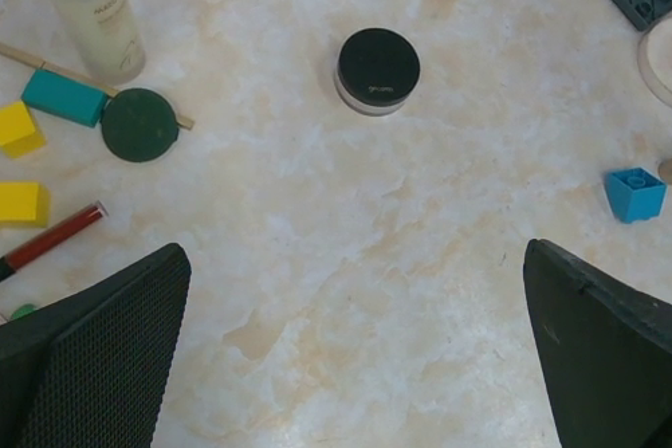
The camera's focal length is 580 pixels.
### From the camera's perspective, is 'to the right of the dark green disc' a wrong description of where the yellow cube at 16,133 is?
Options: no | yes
yes

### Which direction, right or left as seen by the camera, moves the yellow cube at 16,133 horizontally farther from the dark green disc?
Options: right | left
left

